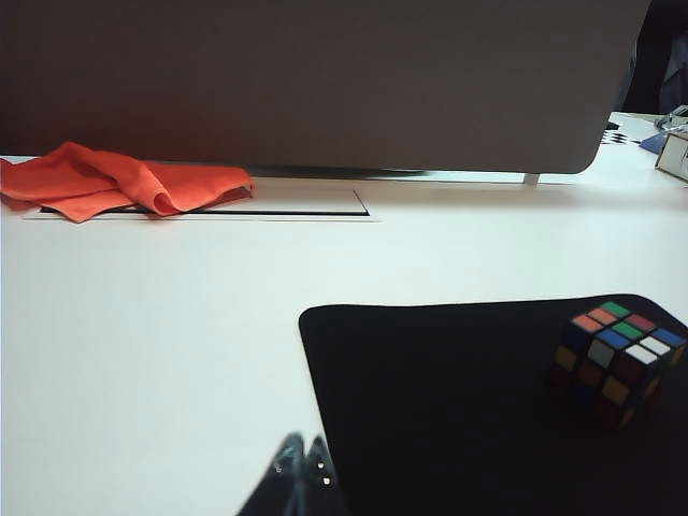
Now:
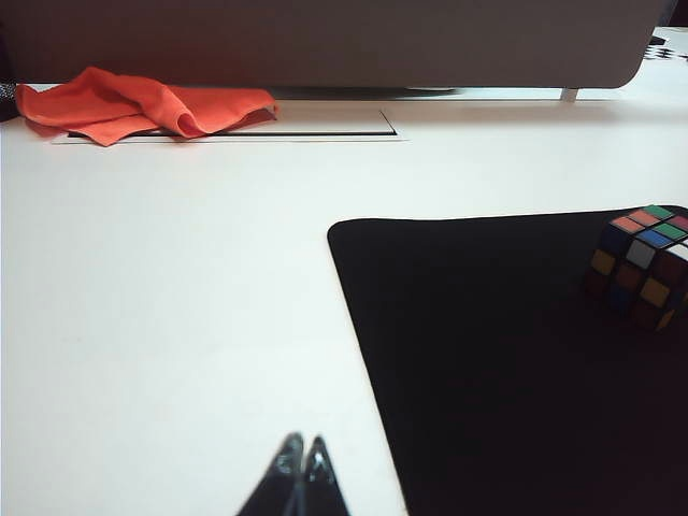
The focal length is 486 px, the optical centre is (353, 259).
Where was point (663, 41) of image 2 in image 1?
[617, 126]
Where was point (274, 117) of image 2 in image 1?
[250, 195]
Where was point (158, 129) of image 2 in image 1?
[133, 205]
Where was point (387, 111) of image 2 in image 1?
[360, 191]
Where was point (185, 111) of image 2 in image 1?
[161, 190]
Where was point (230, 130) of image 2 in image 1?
[206, 208]
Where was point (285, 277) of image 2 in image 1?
[254, 368]
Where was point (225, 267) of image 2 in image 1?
[192, 356]
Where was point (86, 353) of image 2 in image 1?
[41, 454]
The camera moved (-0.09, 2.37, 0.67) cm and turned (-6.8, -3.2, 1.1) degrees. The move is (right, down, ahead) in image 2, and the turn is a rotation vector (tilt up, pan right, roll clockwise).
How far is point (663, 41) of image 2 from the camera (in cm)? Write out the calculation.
In image 1: (617, 126)
Lens distortion: small
With the camera's turn undone = (617, 126) rotated by (6.8, 3.2, -1.1) degrees = (662, 50)
Parallax in y = 50 − 41 = 9 px, too small to triangulate
Depth by eye ≈ 127.1 cm
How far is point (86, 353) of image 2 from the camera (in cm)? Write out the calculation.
In image 1: (41, 454)
Lens distortion: small
With the camera's turn undone = (41, 454) rotated by (6.8, 3.2, -1.1) degrees = (92, 390)
Parallax in y = 390 − 353 = 37 px
Pixels from centre = 390 − 259 = 131 px
Depth = (focal length × move down − pixels from centre × move ahead) / parallax = (486 × 2.37 − 131 × 0.67) / 37 = (1151.82 − 87.77) / 37 = 1064.05 / 37 = 28.8 cm
